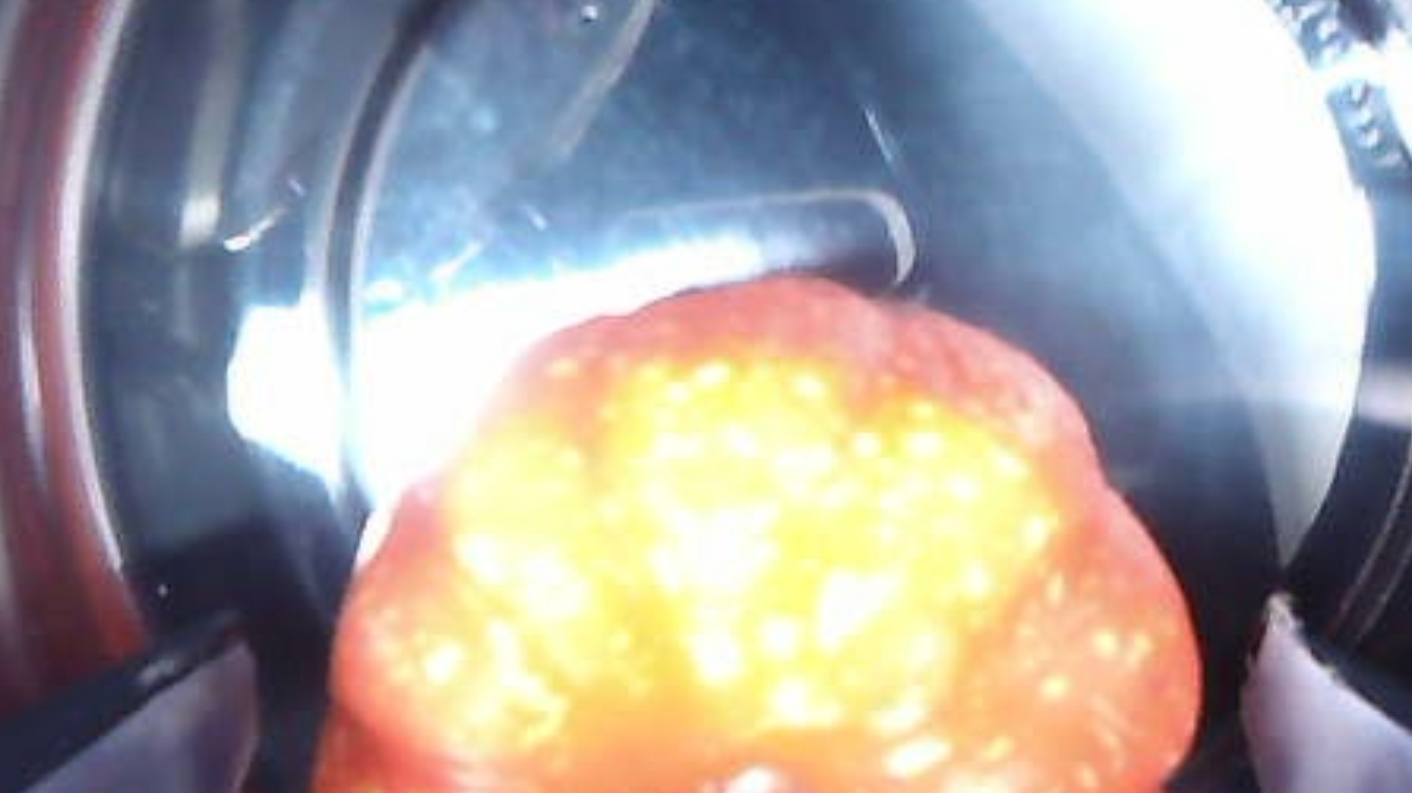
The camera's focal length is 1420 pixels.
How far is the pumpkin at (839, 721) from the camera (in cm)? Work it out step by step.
Actual span ~ 6.3 cm
Endpoints: (335, 649), (1173, 769)
Span in pixels = sqrt((1173 - 335)**2 + (769 - 649)**2) = 847 px
Depth = focal length * actual span / span in pixels = 1420 * 6.3 / 847 = 10.6 cm
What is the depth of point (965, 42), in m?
0.147
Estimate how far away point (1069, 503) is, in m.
0.109
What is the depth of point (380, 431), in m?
0.149
